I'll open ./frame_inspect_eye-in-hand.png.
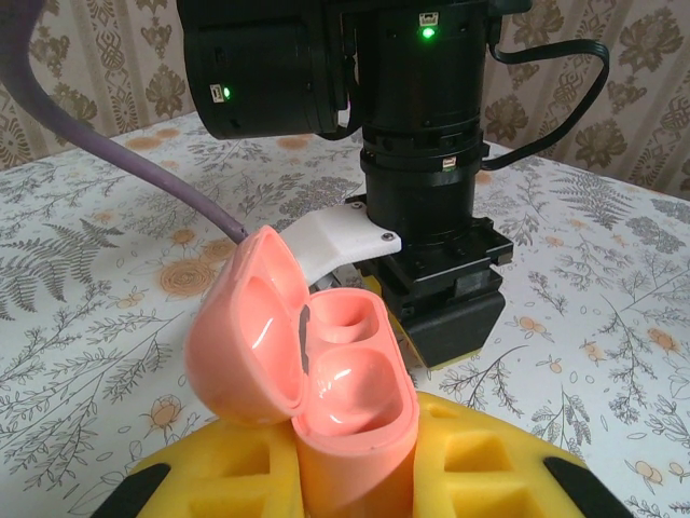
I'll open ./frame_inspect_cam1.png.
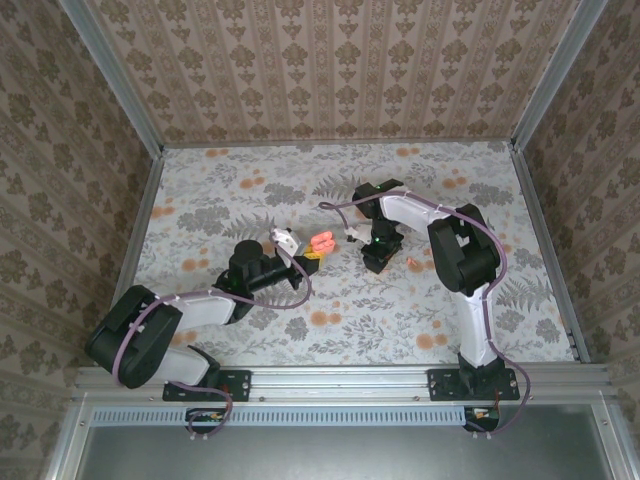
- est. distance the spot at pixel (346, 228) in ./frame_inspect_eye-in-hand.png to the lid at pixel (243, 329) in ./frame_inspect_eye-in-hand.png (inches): 6
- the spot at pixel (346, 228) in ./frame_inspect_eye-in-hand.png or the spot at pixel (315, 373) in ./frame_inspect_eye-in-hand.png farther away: spot at pixel (346, 228) in ./frame_inspect_eye-in-hand.png
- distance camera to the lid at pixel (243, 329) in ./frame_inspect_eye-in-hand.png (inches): 2
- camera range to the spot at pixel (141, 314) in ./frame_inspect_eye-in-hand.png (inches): 12
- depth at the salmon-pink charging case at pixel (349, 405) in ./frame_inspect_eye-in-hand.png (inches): 3
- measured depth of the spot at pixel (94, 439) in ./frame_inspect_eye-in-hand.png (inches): 9
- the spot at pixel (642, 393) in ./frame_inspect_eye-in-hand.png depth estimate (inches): 11
